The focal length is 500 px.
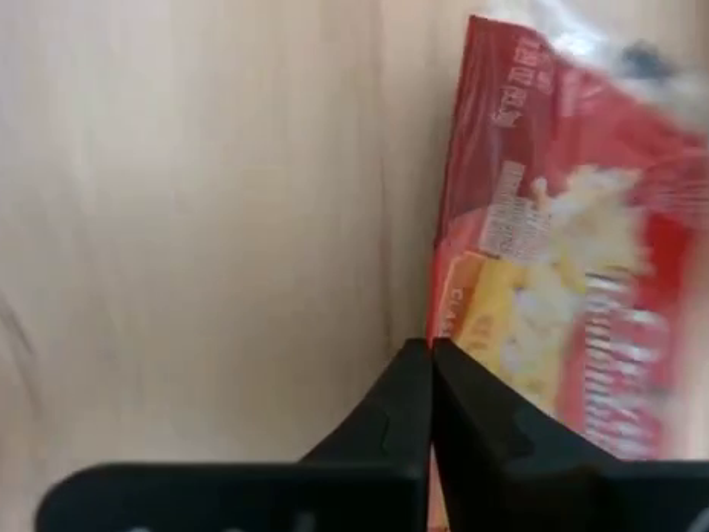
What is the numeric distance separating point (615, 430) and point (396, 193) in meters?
0.093

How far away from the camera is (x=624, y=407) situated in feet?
0.449

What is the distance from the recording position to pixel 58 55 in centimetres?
9.6

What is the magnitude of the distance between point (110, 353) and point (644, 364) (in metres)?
0.139

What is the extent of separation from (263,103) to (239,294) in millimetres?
42

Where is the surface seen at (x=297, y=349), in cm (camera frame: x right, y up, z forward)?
(-1.3, -1.9, 11.1)

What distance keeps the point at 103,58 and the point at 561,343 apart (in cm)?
12.4

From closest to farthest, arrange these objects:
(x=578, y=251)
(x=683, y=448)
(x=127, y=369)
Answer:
(x=127, y=369), (x=578, y=251), (x=683, y=448)

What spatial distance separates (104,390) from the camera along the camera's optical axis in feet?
0.324

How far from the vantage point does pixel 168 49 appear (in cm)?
10.2

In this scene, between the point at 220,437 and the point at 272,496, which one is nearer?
the point at 272,496

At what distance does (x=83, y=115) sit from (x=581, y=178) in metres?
0.115

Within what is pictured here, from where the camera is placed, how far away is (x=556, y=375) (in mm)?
128

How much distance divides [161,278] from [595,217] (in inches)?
4.25

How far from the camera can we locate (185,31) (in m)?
0.103

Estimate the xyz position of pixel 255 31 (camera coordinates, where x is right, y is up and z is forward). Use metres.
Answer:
(-0.021, 0.050, 0.107)

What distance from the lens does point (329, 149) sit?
0.113 m

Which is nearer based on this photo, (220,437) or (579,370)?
(220,437)

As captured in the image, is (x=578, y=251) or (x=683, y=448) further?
(x=683, y=448)

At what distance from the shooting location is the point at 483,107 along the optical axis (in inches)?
4.44

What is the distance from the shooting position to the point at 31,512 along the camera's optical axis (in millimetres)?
95

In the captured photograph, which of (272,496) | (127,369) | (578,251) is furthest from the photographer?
(578,251)

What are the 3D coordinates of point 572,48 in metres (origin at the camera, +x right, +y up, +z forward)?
(0.061, 0.060, 0.133)
